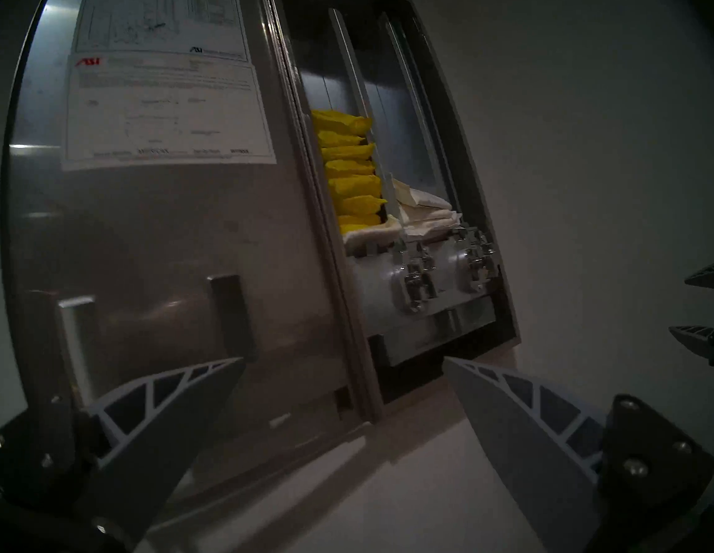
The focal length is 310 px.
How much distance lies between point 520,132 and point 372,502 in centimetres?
81.7

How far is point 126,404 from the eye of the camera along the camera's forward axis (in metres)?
0.067

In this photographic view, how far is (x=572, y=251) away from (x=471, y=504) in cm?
60.2

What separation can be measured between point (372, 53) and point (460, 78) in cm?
22.7

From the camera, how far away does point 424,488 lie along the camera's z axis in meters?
0.416

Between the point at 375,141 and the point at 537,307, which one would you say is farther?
the point at 537,307

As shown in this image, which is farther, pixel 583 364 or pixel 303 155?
pixel 583 364

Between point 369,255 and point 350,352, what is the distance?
12.3 centimetres

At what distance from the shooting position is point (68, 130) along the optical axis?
0.208m

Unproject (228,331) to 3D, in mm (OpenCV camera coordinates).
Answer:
(-119, 52, 272)

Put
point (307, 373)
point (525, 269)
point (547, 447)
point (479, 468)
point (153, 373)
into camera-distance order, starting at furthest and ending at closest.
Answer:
point (525, 269), point (479, 468), point (307, 373), point (153, 373), point (547, 447)

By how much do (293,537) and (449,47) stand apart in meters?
0.963

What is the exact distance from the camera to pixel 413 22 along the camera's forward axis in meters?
0.499

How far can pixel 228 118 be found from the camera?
0.306m

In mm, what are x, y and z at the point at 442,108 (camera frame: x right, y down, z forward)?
(147, -284, 496)

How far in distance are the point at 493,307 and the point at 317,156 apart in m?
0.346

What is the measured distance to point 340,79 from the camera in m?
0.490

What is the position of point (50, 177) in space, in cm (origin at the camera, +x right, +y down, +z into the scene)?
(-25.6, -8.5, 19.8)

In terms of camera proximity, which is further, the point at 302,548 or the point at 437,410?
the point at 437,410

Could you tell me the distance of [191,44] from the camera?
29.0cm

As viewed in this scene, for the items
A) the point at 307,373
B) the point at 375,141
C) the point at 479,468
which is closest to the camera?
the point at 307,373

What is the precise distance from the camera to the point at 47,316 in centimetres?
18.5

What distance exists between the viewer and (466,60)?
2.205 feet
